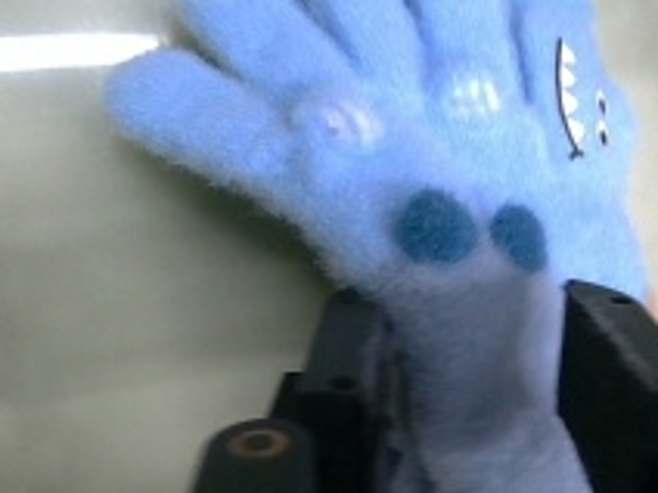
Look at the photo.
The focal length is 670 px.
1. Which one is less deep in the scene, the fuzzy light-blue glove at (414, 122) or the point at (519, 17)?
The fuzzy light-blue glove at (414, 122)
2. Please determine how far apart the fuzzy light-blue glove at (414, 122) and the point at (519, 17) are.
3.9 centimetres
3. How far into the scene is the point at (231, 1), counting from the camera?
10.4 centimetres
4. Which object has the greater depth, the point at (405, 271) or the point at (656, 243)?
The point at (656, 243)
5. From the camera, how far is the point at (72, 94)?
12.7 centimetres
6. The point at (554, 389) — depth?
10.1 centimetres
7. The point at (212, 35) — depth?
10.4 centimetres
8. In three-dimensional space, how far apart are the point at (656, 243) and the point at (554, 389)?
7.8 centimetres
